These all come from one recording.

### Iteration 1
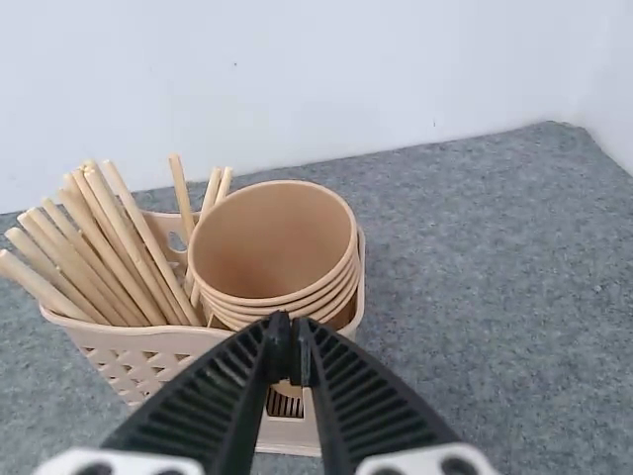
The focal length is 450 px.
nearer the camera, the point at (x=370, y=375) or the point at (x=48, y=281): the point at (x=370, y=375)

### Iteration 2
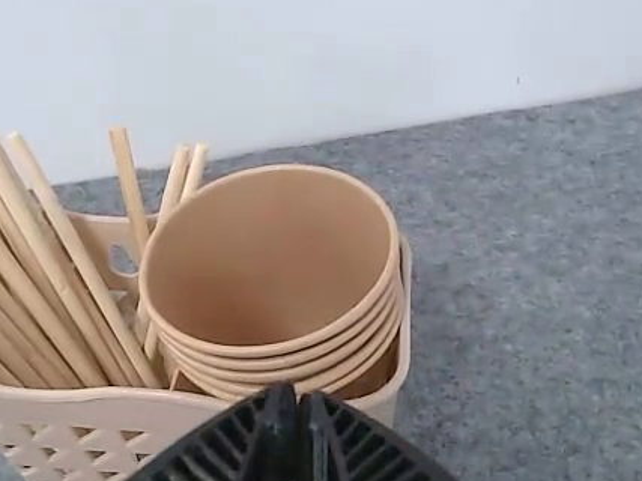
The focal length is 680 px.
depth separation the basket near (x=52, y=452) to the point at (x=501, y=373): 12.3 cm
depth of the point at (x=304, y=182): 21.2 cm
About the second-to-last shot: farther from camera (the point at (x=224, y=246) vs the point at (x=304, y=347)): the point at (x=224, y=246)
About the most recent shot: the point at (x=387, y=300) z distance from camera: 18.1 cm
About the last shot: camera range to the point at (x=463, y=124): 47.5 cm
